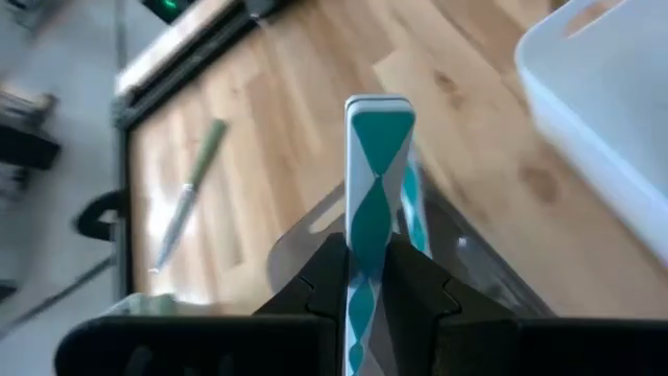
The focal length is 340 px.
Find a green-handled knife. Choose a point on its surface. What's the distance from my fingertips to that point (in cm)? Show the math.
Where the fingertips would meet: pixel (367, 250), depth ~ 11.0 cm
Green-handled knife: pixel (210, 146), depth ~ 45.6 cm
Forward = object depth - fingertip depth = 45.6 - 11.0 = 34.6 cm
Right of the fingertips ~ -18.0 cm
Down from the fingertips ~ -7.9 cm
Distance = sqrt(forward**2 + right**2 + down**2) = sqrt(34.6**2 + (-18.0)**2 + (-7.9)**2) = 39.8 cm
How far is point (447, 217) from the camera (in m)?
0.28
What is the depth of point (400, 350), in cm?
8.1
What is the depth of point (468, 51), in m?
0.32
